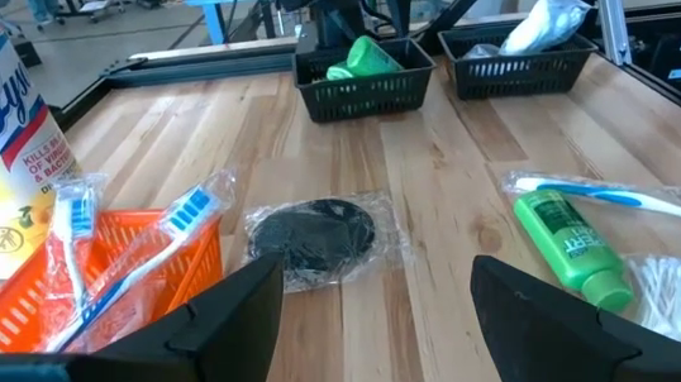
Quick one: the surface at (442, 134) nearer the lens than the surface at (481, 352)? (Y/N) N.
Out of the surface at (87, 334) and the surface at (256, 337), which one is the farther away? The surface at (87, 334).
I want to know how far the surface at (644, 13) is from the surface at (481, 352). 66.4cm.
